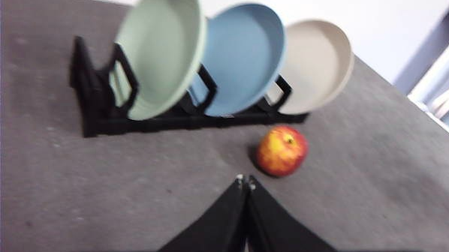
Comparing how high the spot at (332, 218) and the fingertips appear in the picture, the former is lower.
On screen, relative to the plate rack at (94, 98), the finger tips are lower.
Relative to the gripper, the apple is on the right.
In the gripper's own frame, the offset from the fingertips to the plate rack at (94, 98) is 7.1 inches to the left, 1.9 inches down and 10.8 inches forward.
